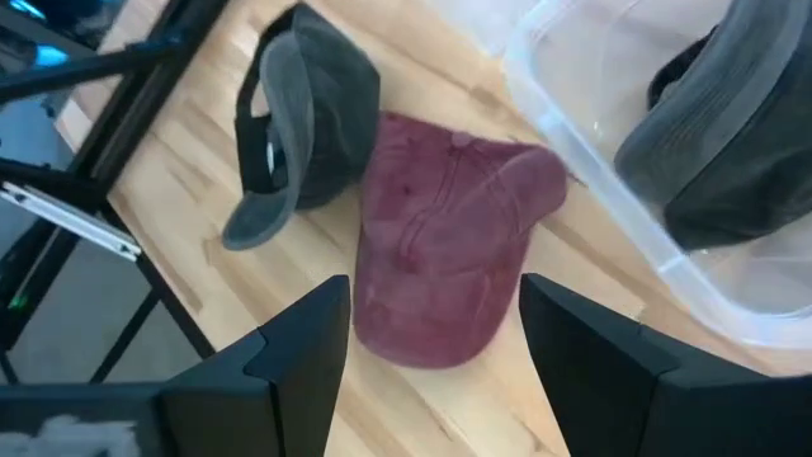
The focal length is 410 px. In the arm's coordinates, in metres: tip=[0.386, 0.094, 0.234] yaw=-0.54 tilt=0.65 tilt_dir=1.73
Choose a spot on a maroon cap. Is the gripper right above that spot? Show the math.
Maroon cap: pixel (461, 189)
Where the gripper would land: (554, 288)
Offset right in the image ≈ -0.064 m
Offset up in the image ≈ 0.078 m
Image right, in the arm's axes = (cos(yaw), sin(yaw)) = (cos(-0.54), sin(-0.54)) = (0.858, -0.514)
Image up, in the arm's axes = (-sin(yaw), cos(yaw)) = (0.514, 0.858)
Move = offset right · image right + offset up · image up = -0.064 · (0.858, -0.514) + 0.078 · (0.514, 0.858) = (-0.015, 0.100) m
Target = tip + move = (0.386, 0.094) + (-0.015, 0.100) = (0.371, 0.194) m
Distance to move = √((-0.015)² + 0.100²) = 0.101 m
Lined up (within 0.02 m)? 0.101 ≥ 0.02, so no
